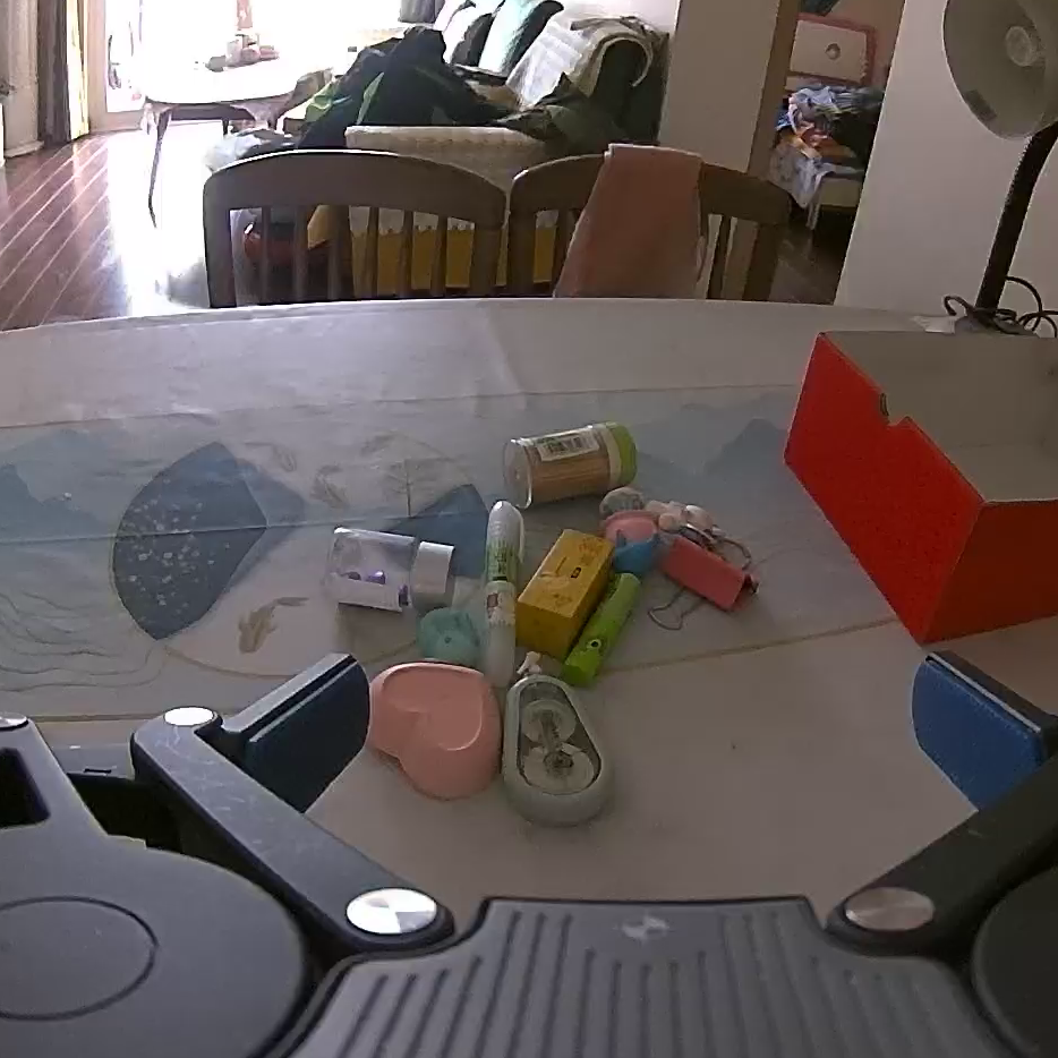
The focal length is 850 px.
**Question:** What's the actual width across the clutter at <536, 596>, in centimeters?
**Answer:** The clutter at <536, 596>: about 3.7cm.

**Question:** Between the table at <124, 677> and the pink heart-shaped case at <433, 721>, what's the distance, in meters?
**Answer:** Estimated: 0.171m.

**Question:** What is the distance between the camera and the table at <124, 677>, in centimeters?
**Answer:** About 36.5cm from the camera.

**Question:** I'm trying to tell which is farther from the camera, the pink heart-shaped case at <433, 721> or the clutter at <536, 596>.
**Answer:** The clutter is farther.

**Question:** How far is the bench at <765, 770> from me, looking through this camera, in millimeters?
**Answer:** 392mm from the camera.

